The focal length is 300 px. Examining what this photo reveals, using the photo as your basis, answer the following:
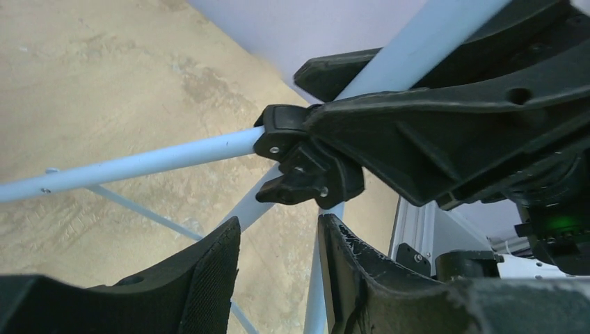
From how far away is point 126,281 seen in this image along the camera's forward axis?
74mm

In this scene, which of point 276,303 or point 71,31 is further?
point 71,31

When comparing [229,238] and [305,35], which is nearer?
[229,238]

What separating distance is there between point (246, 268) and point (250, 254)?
0.019 metres

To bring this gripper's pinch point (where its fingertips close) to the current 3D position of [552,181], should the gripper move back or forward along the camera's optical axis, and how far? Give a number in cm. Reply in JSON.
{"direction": "forward", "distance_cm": 3.1}

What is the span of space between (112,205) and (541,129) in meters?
0.356

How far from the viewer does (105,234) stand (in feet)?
0.969

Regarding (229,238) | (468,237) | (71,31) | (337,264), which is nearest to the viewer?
(337,264)

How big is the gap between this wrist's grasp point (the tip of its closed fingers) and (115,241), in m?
0.236

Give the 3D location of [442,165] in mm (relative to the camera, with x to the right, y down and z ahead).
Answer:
(66, -2, 138)

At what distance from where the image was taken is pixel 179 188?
36.0 centimetres

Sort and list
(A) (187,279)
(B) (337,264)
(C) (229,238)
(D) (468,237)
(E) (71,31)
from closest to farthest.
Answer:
1. (A) (187,279)
2. (B) (337,264)
3. (C) (229,238)
4. (E) (71,31)
5. (D) (468,237)

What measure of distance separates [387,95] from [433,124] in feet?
0.090

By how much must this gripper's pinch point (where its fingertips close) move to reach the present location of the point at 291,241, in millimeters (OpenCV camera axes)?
(-3, 72, 261)

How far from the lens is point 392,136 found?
12.9cm

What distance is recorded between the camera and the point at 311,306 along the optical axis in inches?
7.24

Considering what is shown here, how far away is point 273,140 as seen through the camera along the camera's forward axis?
0.456 ft

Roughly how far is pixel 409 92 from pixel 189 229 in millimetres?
299

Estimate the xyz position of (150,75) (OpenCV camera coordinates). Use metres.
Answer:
(-0.210, -0.133, 0.420)

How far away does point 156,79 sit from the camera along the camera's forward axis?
42.1 cm

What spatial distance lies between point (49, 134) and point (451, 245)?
66.7 centimetres

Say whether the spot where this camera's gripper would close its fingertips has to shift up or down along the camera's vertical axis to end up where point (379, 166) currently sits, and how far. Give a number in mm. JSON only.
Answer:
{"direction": "up", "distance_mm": 26}

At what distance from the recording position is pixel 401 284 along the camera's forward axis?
6.5 cm

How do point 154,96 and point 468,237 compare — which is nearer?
point 154,96

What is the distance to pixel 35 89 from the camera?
0.327 metres

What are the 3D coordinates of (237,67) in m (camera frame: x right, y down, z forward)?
(-0.109, -0.180, 0.526)

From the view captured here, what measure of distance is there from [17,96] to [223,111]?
9.18 inches
